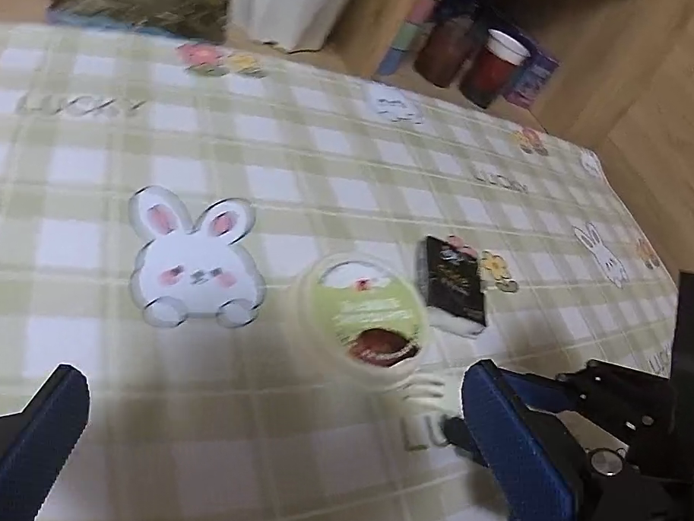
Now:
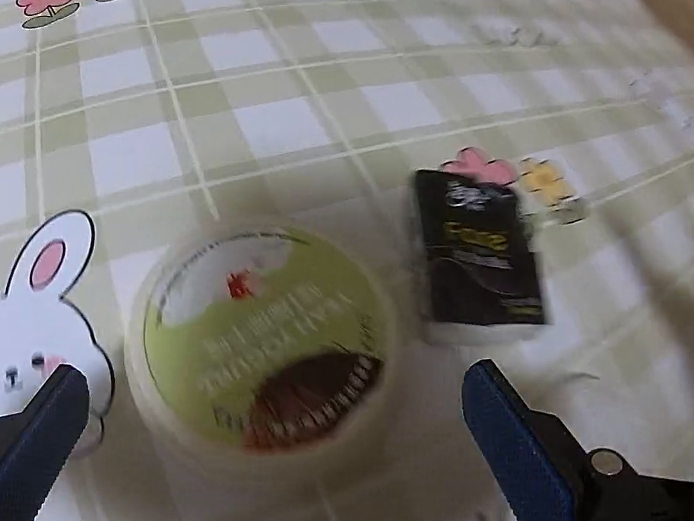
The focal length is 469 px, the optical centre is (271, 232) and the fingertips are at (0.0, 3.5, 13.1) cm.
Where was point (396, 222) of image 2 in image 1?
[411, 259]
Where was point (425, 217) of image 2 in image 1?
[429, 258]
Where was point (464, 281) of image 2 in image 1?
[445, 292]
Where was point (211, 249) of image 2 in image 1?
[350, 263]
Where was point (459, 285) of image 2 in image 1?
[442, 293]
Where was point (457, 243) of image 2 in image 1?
[444, 275]
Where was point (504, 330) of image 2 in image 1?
[462, 322]
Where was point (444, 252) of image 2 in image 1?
[437, 276]
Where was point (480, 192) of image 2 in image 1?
[459, 256]
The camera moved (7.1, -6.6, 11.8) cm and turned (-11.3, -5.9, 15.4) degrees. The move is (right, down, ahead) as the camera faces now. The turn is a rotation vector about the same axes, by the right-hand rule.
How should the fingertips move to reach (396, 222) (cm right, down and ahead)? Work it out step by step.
Match in image 1: (411, 259)
Lens distortion: small
With the camera's turn undone = (411, 259) rotated by (11.3, 5.9, -15.4) degrees = (457, 119)
Shift in y = 119 - 222 = -103 px
Pixels from centre = 119 - 232 = -113 px
Depth = (focal length * move down - pixels from centre * move ahead) / shift = (469 * (-6.6) - (-113) * 11.8) / (-103) = (-3095.4 - (-1333.4)) / (-103) = -1762 / (-103) = 17.1 cm
Right of the camera = (x - centre x) * depth / focal length = (396 - 271) * 17.1 / 469 = 4.6 cm
Down from the camera = (y - centre y) * depth / focal length = (222 - 232) * 17.1 / 469 = -0.4 cm
Offset = (right, down, depth) - fingertips = (4.6, -0.4, 17.1) - (0.0, 3.5, 13.1) = (4.6, -3.9, 4.0) cm
Would the fingertips close on that exact spot? no
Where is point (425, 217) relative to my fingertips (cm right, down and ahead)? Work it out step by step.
Match in image 1: (429, 258)
Lens distortion: small
With the camera's turn undone = (429, 258) rotated by (11.3, 5.9, -15.4) degrees = (476, 113)
Shift in y = 113 - 217 = -104 px
Pixels from centre = 113 - 232 = -119 px
Depth = (focal length * move down - pixels from centre * move ahead) / shift = (469 * (-6.6) - (-119) * 11.8) / (-104) = (-3095.4 - (-1404.2)) / (-104) = -1691.2 / (-104) = 16.3 cm
Right of the camera = (x - centre x) * depth / focal length = (425 - 271) * 16.3 / 469 = 5.4 cm
Down from the camera = (y - centre y) * depth / focal length = (217 - 232) * 16.3 / 469 = -0.5 cm
Offset = (right, down, depth) - fingertips = (5.4, -0.5, 16.3) - (0.0, 3.5, 13.1) = (5.4, -4.0, 3.2) cm
Would the fingertips close on that exact spot? no
